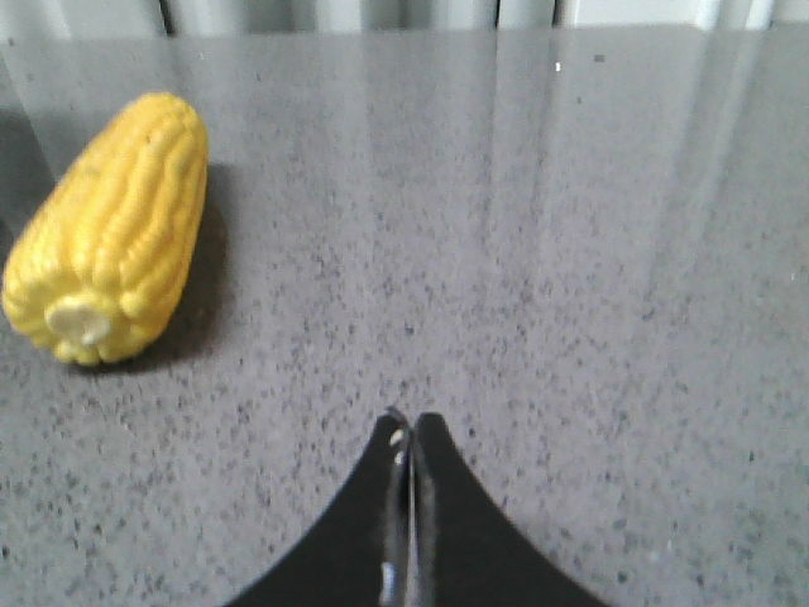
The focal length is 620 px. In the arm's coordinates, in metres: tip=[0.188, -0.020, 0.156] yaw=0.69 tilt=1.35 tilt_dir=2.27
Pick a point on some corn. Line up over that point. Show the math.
Corn: pixel (96, 268)
Spot straight below the gripper: (421, 596)
Gap right in the picture ~ -0.091 m
Gap up in the picture ~ 0.077 m
Picture right, in the arm's axes = (cos(yaw), sin(yaw)) = (cos(0.69), sin(0.69)) = (0.771, 0.637)
Picture up, in the arm's axes = (-sin(yaw), cos(yaw)) = (-0.637, 0.771)
Move = gap right * picture right + gap up * picture up = -0.091 * (0.771, 0.637) + 0.077 * (-0.637, 0.771) = (-0.119, 0.001) m
Target = tip + move = (0.188, -0.020) + (-0.119, 0.001) = (0.069, -0.019) m
Length of the move = sqrt((-0.119)**2 + 0.001**2) = 0.119 m
Lined up already (within 0.02 m)? 0.119 >= 0.02, so no
